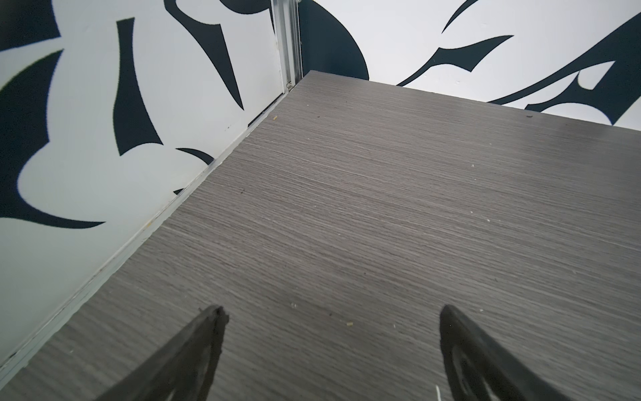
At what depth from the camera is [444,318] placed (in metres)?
0.09

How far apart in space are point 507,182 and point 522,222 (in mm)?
52

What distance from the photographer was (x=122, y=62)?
20.8 centimetres

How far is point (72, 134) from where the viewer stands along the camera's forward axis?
7.42 inches

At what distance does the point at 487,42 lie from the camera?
33.7cm

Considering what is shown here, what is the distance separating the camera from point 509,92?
0.36 m

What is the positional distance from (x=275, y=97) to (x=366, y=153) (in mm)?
274

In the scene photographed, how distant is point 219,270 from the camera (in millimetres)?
178

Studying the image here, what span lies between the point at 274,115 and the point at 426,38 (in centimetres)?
26.9

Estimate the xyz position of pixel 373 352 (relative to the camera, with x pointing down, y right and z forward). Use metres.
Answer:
(0.096, 0.029, 0.144)

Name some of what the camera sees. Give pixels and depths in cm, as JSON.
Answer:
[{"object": "patterned wall", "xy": [103, 104], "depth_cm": 20.4}]

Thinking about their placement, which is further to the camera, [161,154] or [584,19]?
[584,19]

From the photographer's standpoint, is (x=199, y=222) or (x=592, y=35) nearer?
(x=199, y=222)

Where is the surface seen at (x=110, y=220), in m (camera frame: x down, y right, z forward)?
(0.027, -0.225, 0.230)

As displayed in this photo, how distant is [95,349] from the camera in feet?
0.47

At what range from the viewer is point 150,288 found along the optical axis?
0.556 feet

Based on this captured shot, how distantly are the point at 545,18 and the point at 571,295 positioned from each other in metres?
0.34
